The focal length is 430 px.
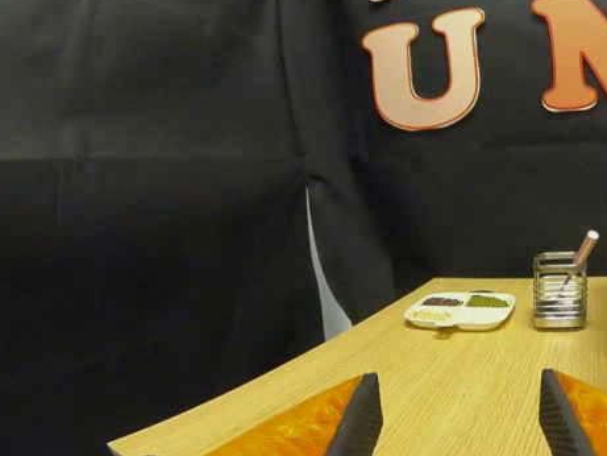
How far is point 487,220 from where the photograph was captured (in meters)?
0.88

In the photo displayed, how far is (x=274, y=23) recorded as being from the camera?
3.570ft

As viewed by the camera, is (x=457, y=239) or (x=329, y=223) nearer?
(x=457, y=239)

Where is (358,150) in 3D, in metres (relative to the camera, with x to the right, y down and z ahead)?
(0.137, -0.222, 1.055)

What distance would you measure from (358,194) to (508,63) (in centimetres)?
54.2

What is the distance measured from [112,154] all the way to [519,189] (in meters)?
0.82

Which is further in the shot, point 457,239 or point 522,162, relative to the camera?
point 457,239

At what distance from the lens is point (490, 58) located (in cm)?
78.6

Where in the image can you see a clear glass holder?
(561,297)

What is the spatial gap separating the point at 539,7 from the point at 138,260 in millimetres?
1006

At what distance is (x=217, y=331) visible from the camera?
2.892 ft

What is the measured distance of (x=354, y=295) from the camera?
115.5 centimetres

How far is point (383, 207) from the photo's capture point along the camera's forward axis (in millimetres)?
1059

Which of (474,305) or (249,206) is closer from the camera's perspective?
(474,305)

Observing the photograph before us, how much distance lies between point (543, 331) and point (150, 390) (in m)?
0.71

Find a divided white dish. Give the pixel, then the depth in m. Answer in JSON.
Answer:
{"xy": [462, 310], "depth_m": 0.598}

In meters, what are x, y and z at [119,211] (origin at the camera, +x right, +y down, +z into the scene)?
(-0.337, -0.026, 0.709)

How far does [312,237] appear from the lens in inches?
44.82

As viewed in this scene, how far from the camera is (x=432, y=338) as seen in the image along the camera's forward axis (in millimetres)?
532
